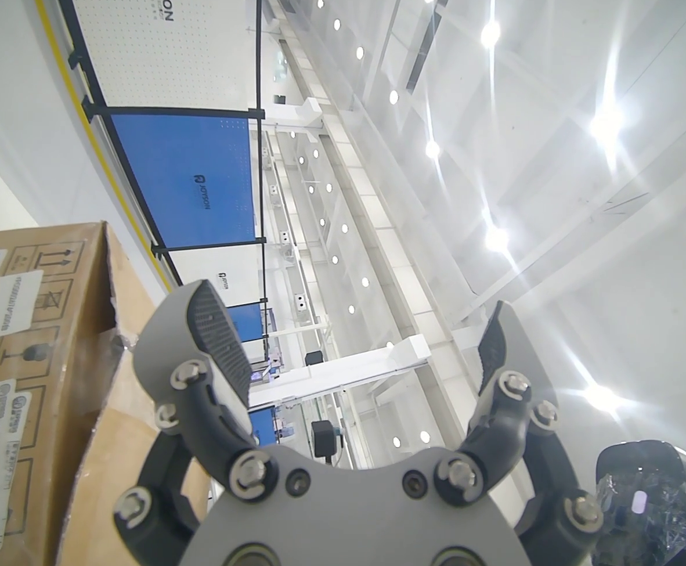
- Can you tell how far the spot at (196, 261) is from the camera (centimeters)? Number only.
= 333.4
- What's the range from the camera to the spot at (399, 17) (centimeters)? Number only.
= 542.3
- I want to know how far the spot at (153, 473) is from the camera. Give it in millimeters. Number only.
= 73
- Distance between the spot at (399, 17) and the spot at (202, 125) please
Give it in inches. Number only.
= 229.0
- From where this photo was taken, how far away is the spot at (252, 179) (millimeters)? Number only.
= 2610
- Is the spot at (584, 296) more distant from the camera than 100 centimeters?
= yes
